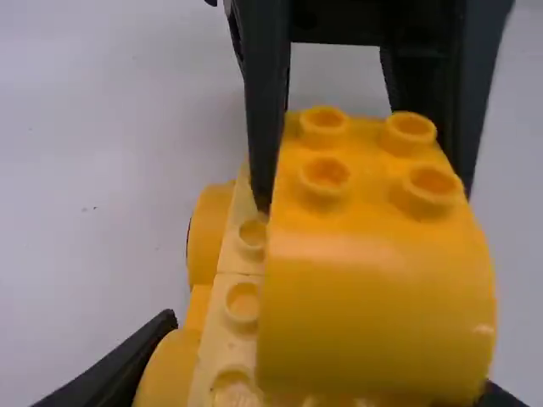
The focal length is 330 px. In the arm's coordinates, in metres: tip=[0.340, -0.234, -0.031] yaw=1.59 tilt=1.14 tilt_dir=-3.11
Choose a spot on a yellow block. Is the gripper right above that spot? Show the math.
Yellow block: pixel (379, 301)
Going straight down, the gripper lands at: (280, 326)
Gap right in the image ~ 0.017 m
Gap up in the image ~ -0.014 m, after correcting for the viewing angle (in raw pixels, the point is above the landing spot)
Image right, in the arm's axes = (cos(yaw), sin(yaw)) = (cos(1.59), sin(1.59)) = (-0.019, 1.000)
Image up, in the arm's axes = (-sin(yaw), cos(yaw)) = (-1.000, -0.019)
Move = gap right * image right + gap up * image up = 0.017 * (-0.019, 1.000) + (-0.014) * (-1.000, -0.019) = (0.014, 0.017) m
Target = tip + move = (0.340, -0.234) + (0.014, 0.017) = (0.354, -0.217) m
Distance to move = sqrt(0.014**2 + 0.017**2) = 0.022 m
Lined up (within 0.02 m)? 0.022 >= 0.02, so no
